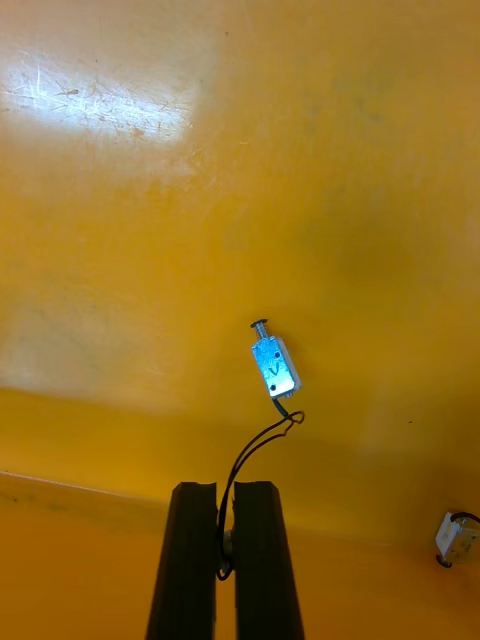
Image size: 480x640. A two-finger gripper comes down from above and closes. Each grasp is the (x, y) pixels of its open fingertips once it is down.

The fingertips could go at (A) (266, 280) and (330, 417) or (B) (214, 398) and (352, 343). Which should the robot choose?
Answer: B

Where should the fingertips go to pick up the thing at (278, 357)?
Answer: [[235, 377], [317, 344]]

